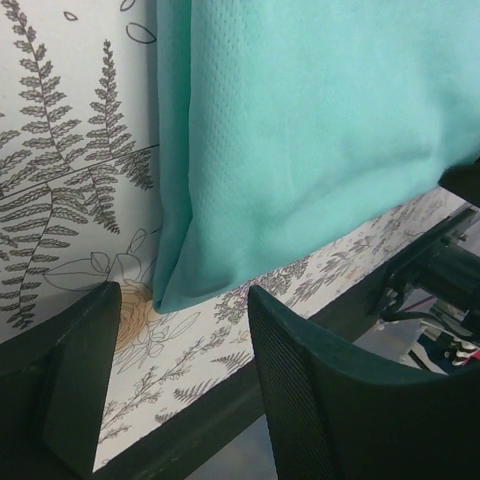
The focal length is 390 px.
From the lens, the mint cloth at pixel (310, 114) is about 136 mm away.
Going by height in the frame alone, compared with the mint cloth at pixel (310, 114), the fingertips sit lower.
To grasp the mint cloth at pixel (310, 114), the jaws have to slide right.
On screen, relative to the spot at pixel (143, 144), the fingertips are lower.
